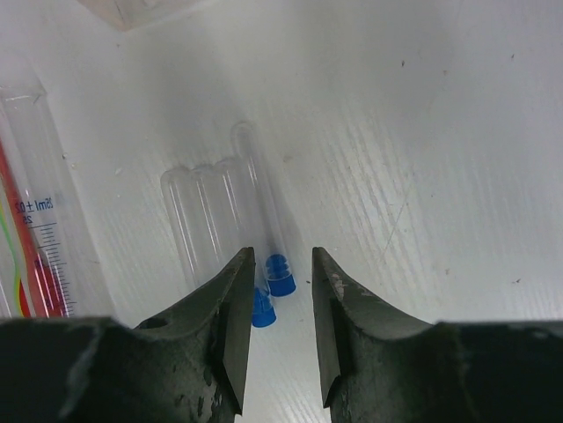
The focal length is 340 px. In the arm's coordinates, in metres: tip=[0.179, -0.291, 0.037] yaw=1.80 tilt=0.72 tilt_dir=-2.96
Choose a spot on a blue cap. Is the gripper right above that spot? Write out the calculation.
Blue cap: at (280, 275)
Spot straight below the gripper: (279, 241)
Offset right in the image ≈ -0.001 m
Offset up in the image ≈ -0.016 m
Image right, in the arm's axes = (cos(yaw), sin(yaw)) = (cos(1.80), sin(1.80)) = (-0.227, 0.974)
Image up, in the arm's axes = (-sin(yaw), cos(yaw)) = (-0.974, -0.227)
Move = offset right × image right + offset up × image up = -0.001 × (-0.227, 0.974) + (-0.016) × (-0.974, -0.227) = (0.016, 0.003) m
Target = tip + move = (0.179, -0.291) + (0.016, 0.003) = (0.195, -0.288) m
Distance to move = √(0.016² + 0.003²) = 0.016 m
Lined up (within 0.02 m)? 0.016 < 0.02, so yes
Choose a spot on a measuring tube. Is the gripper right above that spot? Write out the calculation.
Measuring tube: at (53, 229)
Spot straight below the gripper: (279, 241)
Offset right in the image ≈ -0.111 m
Offset up in the image ≈ 0.007 m
Image right, in the arm's axes = (cos(yaw), sin(yaw)) = (cos(1.80), sin(1.80)) = (-0.227, 0.974)
Image up, in the arm's axes = (-sin(yaw), cos(yaw)) = (-0.974, -0.227)
Move = offset right × image right + offset up × image up = -0.111 × (-0.227, 0.974) + 0.007 × (-0.974, -0.227) = (0.018, -0.110) m
Target = tip + move = (0.179, -0.291) + (0.018, -0.110) = (0.197, -0.401) m
Distance to move = √(0.018² + (-0.110)²) = 0.111 m
Lined up (within 0.02 m)? 0.111 ≥ 0.02, so no
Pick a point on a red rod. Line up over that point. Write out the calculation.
Red rod: at (43, 291)
Spot straight below the gripper: (279, 241)
Offset right in the image ≈ -0.118 m
Offset up in the image ≈ -0.023 m
Image right, in the arm's axes = (cos(yaw), sin(yaw)) = (cos(1.80), sin(1.80)) = (-0.227, 0.974)
Image up, in the arm's axes = (-sin(yaw), cos(yaw)) = (-0.974, -0.227)
Move = offset right × image right + offset up × image up = -0.118 × (-0.227, 0.974) + (-0.023) × (-0.974, -0.227) = (0.049, -0.110) m
Target = tip + move = (0.179, -0.291) + (0.049, -0.110) = (0.228, -0.401) m
Distance to move = √(0.049² + (-0.110)²) = 0.120 m
Lined up already (within 0.02 m)? 0.120 ≥ 0.02, so no
